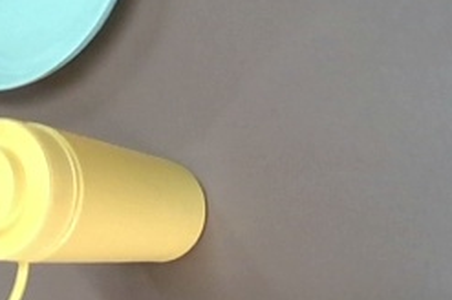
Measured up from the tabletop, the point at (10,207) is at 7 inches.
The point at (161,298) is 0 inches above the tabletop.
